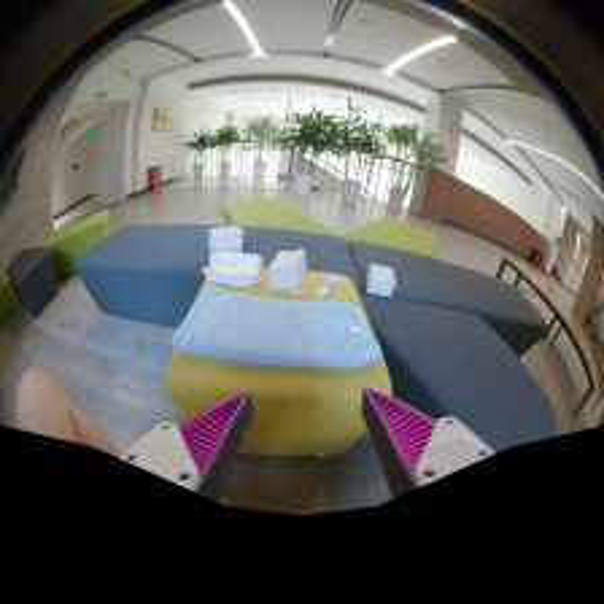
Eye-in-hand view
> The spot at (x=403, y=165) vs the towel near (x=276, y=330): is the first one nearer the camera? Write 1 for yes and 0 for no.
0
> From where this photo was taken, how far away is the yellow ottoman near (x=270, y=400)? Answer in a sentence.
From where the picture was taken, the yellow ottoman near (x=270, y=400) is about 14.5 inches away.
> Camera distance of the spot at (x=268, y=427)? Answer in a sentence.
Measured from the camera, the spot at (x=268, y=427) is 17.0 inches away.
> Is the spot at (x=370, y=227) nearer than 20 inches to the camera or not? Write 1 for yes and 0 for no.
0
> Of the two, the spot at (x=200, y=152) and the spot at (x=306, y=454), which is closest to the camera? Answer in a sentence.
Of the spot at (x=200, y=152) and the spot at (x=306, y=454), the shallower in depth is the spot at (x=306, y=454).
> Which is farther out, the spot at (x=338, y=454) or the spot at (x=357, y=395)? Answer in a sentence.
Seen from the camera, of the spot at (x=338, y=454) and the spot at (x=357, y=395) the further one is the spot at (x=338, y=454).
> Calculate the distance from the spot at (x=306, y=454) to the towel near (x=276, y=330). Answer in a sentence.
The direct distance between the spot at (x=306, y=454) and the towel near (x=276, y=330) works out to 15.4 inches.
